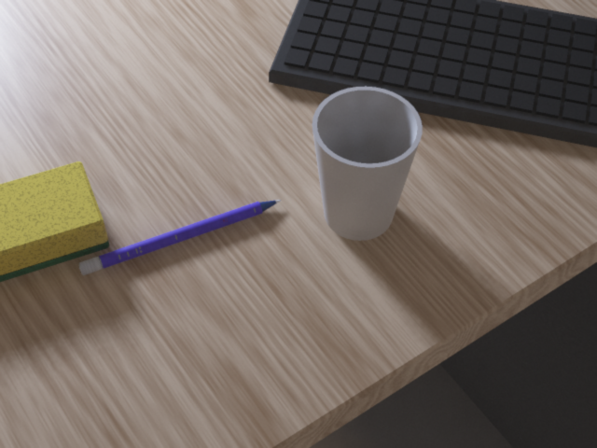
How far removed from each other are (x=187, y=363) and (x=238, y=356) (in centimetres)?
3.2

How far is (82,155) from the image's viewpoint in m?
0.689

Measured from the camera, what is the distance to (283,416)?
567 mm

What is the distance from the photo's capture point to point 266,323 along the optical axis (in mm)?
606

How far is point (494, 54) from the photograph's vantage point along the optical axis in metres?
0.732

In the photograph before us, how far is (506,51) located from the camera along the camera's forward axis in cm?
73.5

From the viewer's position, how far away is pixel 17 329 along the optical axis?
601 mm

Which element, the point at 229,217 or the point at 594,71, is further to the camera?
the point at 594,71

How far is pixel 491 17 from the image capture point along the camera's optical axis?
761mm

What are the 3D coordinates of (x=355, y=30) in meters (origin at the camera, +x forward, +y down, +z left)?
(0.747, -0.150, -0.045)

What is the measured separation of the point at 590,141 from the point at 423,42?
5.82 inches

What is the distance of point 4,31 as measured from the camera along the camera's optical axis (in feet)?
2.516

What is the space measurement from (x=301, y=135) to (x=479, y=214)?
14.2cm

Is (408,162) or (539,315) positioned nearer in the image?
(408,162)

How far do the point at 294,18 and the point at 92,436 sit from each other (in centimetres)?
36.8

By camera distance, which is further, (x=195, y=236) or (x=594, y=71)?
(x=594, y=71)

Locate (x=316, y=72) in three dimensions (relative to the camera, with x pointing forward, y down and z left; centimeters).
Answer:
(72.3, -11.4, -1.4)
